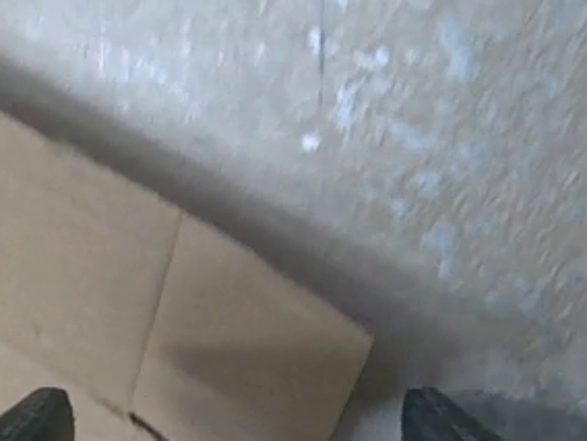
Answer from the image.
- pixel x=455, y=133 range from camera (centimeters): 14
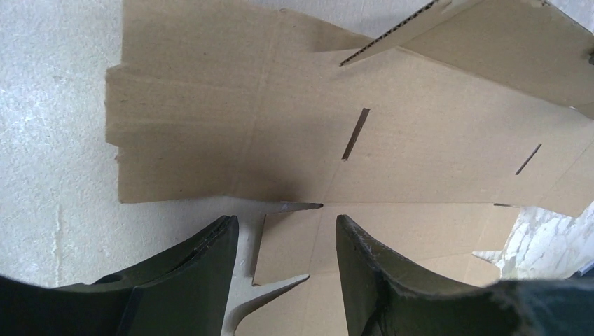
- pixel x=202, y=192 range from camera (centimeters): 14
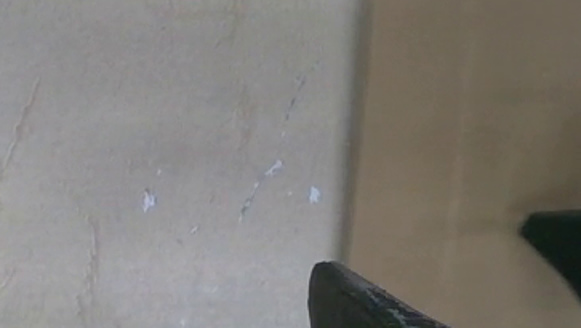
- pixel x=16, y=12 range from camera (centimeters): 24
